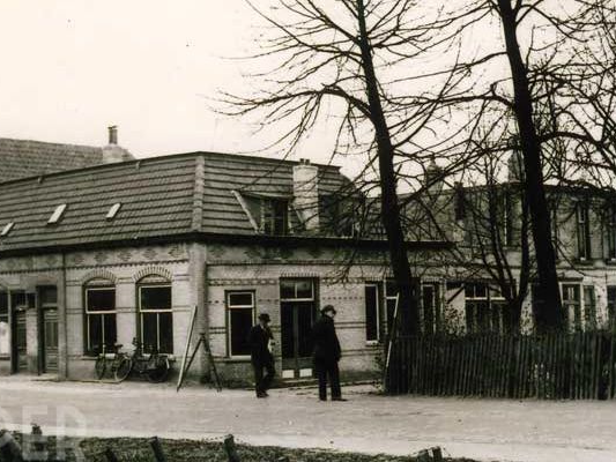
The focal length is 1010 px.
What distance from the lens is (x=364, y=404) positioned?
1829cm

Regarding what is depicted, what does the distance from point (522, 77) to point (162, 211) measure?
1140cm

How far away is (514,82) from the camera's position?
18540mm

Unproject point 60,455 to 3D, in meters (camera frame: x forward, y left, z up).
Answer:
(10.65, 2.63, -2.39)

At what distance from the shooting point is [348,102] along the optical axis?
66.5 feet

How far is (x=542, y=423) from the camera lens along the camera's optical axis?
13912 mm

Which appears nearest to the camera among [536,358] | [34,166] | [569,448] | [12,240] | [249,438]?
[569,448]

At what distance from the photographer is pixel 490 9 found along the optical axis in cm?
1785

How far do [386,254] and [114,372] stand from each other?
859 centimetres

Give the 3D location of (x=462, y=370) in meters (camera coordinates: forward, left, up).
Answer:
(19.30, -2.94, -2.65)

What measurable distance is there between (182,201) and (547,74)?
11.8 metres

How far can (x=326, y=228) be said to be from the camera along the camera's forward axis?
63.8 feet

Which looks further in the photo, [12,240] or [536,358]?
[12,240]

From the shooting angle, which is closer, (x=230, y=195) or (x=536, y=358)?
(x=536, y=358)

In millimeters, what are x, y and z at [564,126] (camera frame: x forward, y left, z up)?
(24535, -6177, 2520)

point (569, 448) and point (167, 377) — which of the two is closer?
point (569, 448)

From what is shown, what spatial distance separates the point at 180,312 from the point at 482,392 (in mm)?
9094

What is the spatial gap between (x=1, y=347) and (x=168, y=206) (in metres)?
7.93

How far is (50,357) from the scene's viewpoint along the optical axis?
29.0 m

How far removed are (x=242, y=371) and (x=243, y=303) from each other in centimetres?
175

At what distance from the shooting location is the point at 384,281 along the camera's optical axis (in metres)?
28.3

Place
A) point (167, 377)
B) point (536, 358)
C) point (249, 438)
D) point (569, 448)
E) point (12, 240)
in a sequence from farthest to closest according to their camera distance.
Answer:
1. point (12, 240)
2. point (167, 377)
3. point (536, 358)
4. point (249, 438)
5. point (569, 448)

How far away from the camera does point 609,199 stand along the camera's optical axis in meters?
25.0
